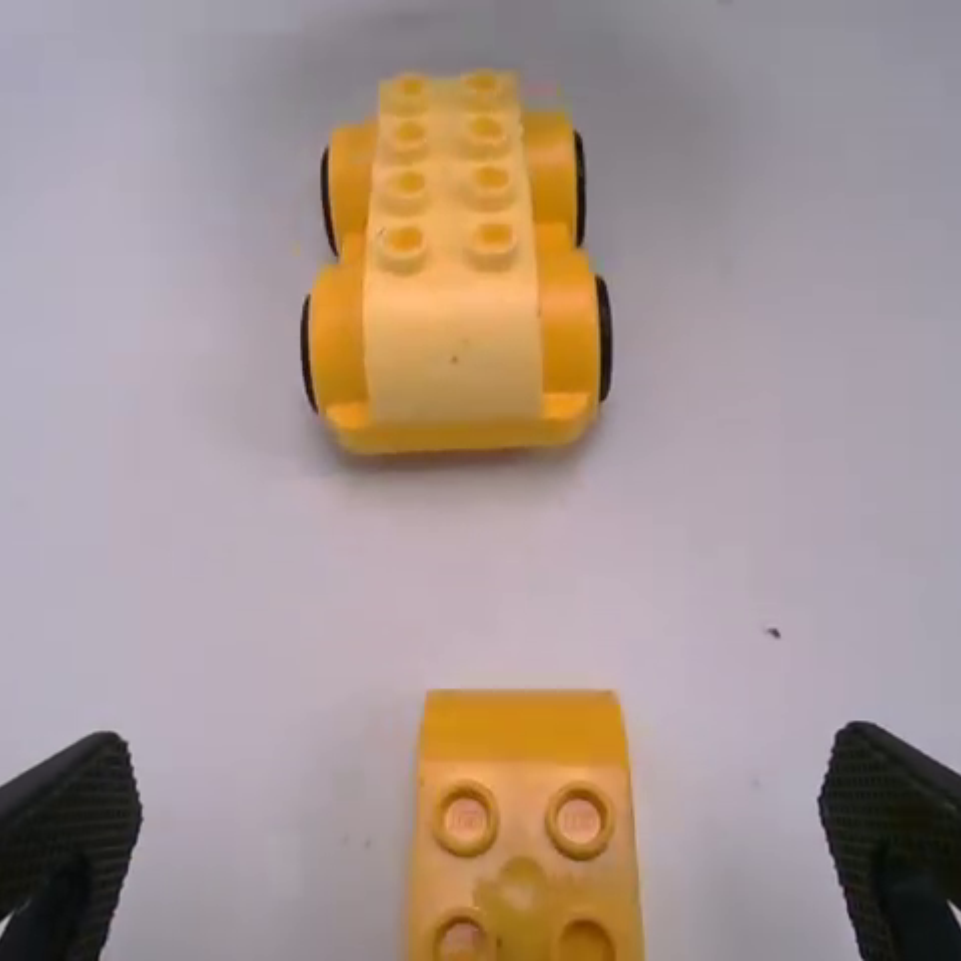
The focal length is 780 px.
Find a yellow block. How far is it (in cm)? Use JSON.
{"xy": [525, 859], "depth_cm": 10.8}
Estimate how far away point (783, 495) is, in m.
0.159
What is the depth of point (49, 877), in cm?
7.7
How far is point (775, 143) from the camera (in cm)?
21.7
